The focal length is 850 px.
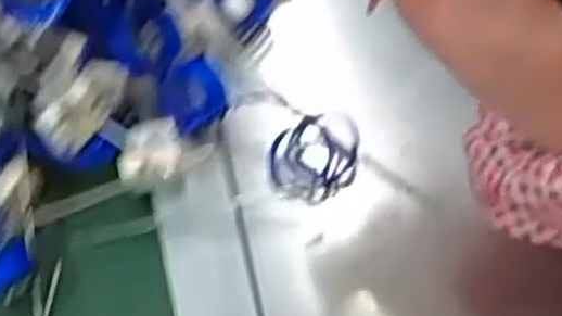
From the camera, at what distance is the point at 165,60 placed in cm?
53.5

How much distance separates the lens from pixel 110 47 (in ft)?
1.78

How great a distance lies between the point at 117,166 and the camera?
1.668ft

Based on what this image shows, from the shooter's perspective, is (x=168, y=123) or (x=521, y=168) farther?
(x=168, y=123)

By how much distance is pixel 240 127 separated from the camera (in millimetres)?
543

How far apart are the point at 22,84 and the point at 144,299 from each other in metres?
0.15

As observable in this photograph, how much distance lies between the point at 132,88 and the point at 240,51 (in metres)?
0.09

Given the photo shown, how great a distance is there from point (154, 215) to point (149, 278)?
1.51 inches

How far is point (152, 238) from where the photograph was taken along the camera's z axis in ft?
1.68

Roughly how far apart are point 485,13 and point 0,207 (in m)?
0.31

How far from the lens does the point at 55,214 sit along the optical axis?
18.47 inches

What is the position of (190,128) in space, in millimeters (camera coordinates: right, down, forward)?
(-55, -18, 519)

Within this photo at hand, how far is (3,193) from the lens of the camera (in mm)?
503

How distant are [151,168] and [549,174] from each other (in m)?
0.24

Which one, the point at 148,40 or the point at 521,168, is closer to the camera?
the point at 521,168

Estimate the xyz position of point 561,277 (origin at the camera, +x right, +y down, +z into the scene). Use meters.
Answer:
(0.173, 0.074, 0.520)

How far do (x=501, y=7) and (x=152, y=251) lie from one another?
0.27 metres

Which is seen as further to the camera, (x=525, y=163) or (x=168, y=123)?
(x=168, y=123)

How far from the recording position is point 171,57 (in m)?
0.54

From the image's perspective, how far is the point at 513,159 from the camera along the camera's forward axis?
39.5cm

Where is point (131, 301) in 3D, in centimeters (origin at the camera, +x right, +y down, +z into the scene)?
(-9.0, 8.6, 50.6)
